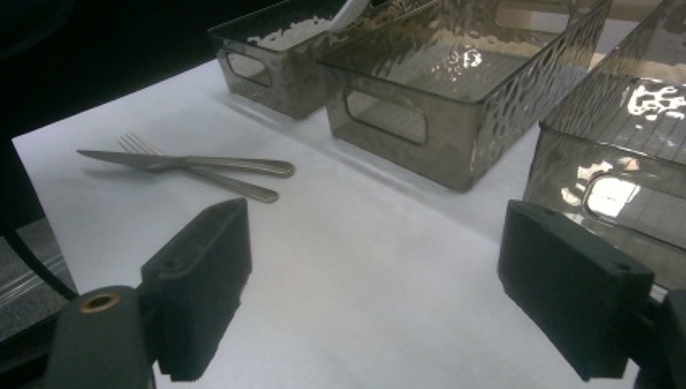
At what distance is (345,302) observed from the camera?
0.213m

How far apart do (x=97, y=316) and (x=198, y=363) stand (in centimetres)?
2.1

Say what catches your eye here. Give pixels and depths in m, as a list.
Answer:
- metal fork (203, 174): 0.327 m

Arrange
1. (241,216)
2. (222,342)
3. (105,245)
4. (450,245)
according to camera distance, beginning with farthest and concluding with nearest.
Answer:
(105,245) > (450,245) > (222,342) > (241,216)

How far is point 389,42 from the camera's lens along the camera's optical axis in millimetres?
356

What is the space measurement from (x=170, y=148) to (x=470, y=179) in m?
0.301

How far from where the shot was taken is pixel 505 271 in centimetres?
9.5

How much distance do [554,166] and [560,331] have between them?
0.147 m

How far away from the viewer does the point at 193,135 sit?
0.387 metres

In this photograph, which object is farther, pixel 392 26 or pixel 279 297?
pixel 392 26

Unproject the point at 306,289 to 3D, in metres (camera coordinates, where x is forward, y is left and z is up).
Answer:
(0.224, 0.023, -0.060)

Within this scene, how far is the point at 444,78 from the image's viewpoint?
40.7cm

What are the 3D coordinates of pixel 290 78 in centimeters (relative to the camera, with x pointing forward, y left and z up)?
(34.9, 5.2, 11.5)

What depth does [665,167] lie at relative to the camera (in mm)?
158

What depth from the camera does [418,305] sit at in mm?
205

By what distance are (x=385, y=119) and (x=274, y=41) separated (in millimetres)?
228

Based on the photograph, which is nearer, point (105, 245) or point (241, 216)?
point (241, 216)

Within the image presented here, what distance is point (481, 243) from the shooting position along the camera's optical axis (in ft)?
0.760
